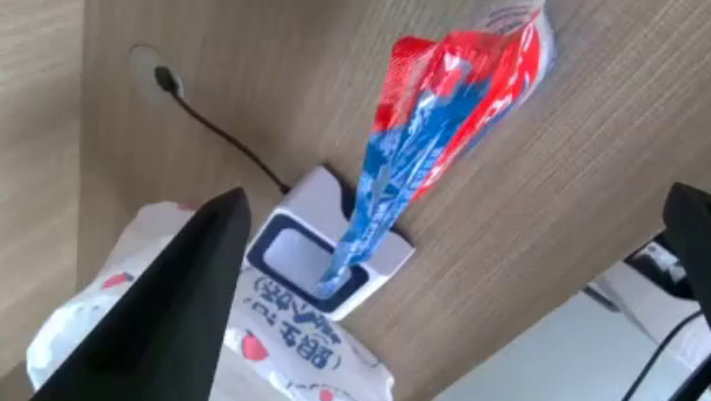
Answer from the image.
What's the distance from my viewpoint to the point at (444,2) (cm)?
It's about 33.2 centimetres away.
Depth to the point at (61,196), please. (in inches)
25.2 inches or so.
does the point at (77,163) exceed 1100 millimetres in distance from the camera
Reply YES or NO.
NO
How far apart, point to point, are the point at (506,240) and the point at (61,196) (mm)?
About 508 millimetres apart.
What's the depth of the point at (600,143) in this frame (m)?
Estimated at 0.322 metres.
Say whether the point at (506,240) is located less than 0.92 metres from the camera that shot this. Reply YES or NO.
YES
